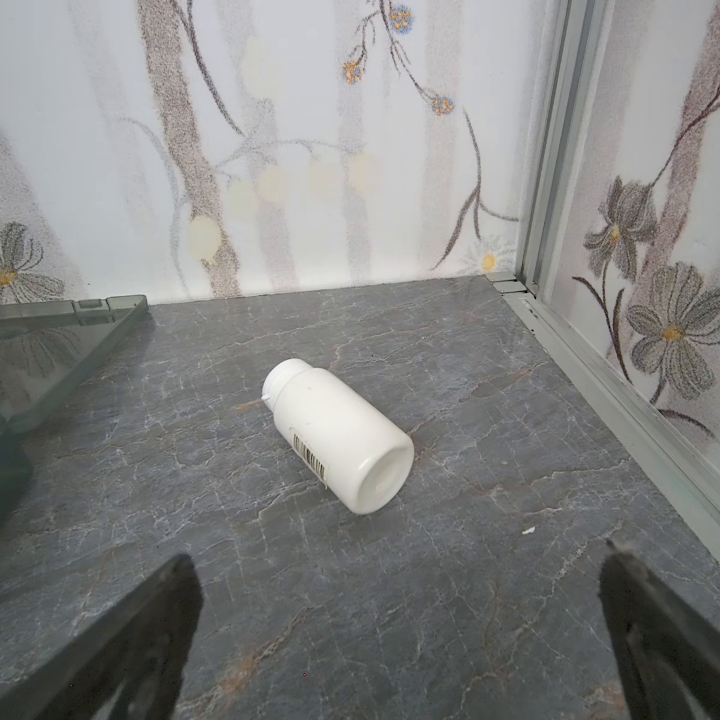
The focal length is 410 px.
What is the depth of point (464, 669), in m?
0.180
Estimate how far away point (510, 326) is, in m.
0.411
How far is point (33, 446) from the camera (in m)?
0.282
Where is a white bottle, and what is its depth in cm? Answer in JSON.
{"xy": [350, 443], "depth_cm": 22.5}
